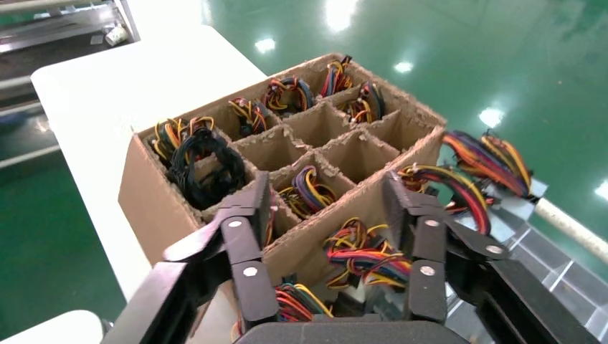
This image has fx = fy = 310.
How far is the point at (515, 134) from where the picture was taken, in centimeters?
Roughly 189.6 centimeters from the viewpoint.
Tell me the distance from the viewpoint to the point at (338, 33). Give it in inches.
About 99.6 inches from the camera.
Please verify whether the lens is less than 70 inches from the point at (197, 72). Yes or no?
Yes
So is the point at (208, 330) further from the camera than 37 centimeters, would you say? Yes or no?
Yes
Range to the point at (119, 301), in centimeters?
Depth: 123.0 centimeters.
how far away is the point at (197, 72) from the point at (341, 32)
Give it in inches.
That's roughly 73.4 inches.
